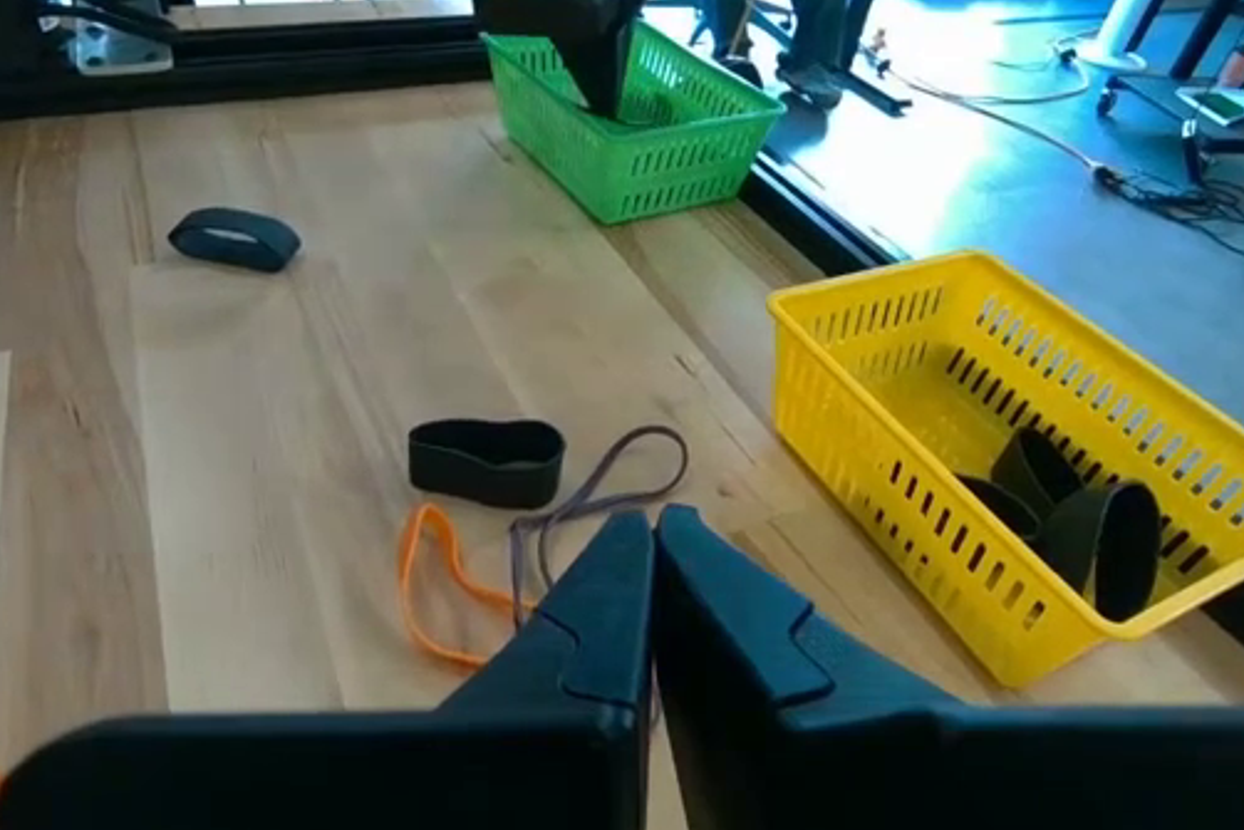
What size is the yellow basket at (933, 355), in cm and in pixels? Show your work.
Real size ≈ 14.4 cm
Edges: (774, 316), (1197, 606)
Apparent size = √((1197 - 774)² + (606 - 316)²) = 513 px
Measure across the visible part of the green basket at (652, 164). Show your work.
Real size ≈ 15.9 cm
Edges: (508, 134), (784, 107)
Apparent size = √((784 - 508)² + (134 - 107)²) = 277 px
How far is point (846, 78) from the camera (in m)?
2.907
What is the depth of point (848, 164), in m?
2.465
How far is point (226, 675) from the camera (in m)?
0.226
